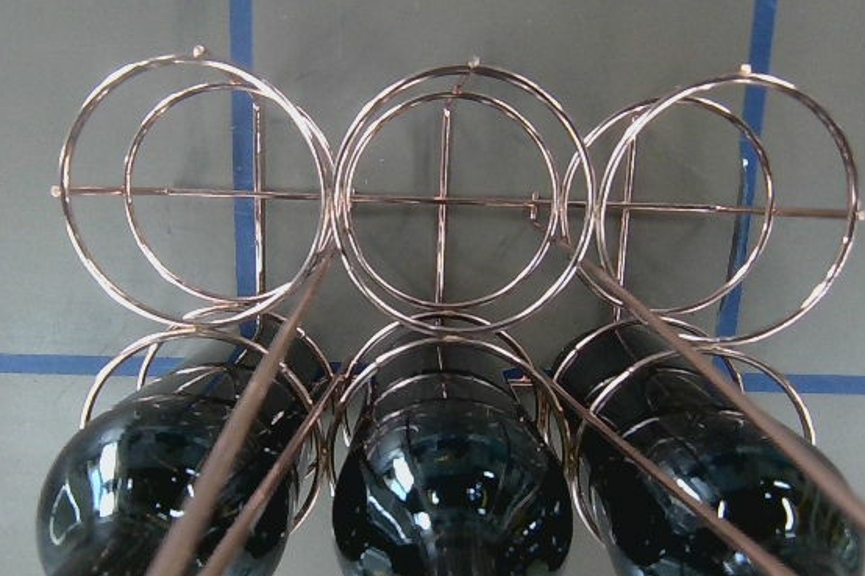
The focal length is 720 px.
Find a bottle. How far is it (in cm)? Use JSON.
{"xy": [452, 508], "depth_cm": 18.3}
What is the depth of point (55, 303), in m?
0.355
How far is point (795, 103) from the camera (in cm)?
33.7
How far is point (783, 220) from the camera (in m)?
0.351
